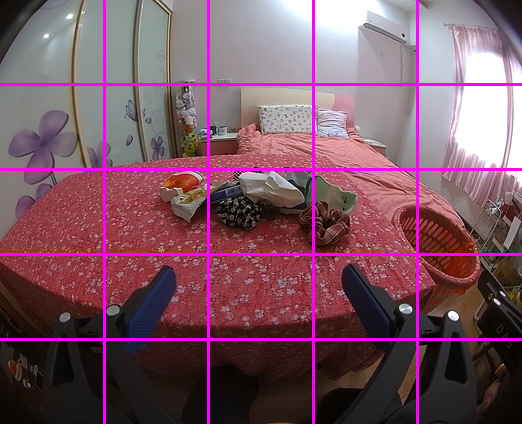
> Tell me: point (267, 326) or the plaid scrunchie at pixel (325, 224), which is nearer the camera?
point (267, 326)
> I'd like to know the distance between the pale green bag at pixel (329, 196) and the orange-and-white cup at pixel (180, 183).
29.8 cm
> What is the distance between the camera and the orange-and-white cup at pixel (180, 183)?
39.1 cm
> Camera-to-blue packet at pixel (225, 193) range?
34.4 cm
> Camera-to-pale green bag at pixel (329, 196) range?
36.0 cm
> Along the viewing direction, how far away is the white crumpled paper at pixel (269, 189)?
32.5 cm
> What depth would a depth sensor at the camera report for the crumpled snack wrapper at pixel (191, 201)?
34.6 cm
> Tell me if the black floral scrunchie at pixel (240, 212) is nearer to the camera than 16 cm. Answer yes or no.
no
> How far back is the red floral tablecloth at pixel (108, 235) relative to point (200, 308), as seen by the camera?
9.2 cm
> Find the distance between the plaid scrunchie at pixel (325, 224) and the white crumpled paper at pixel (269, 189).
10.6 cm
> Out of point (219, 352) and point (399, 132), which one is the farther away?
point (399, 132)
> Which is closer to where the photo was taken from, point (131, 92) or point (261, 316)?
point (261, 316)
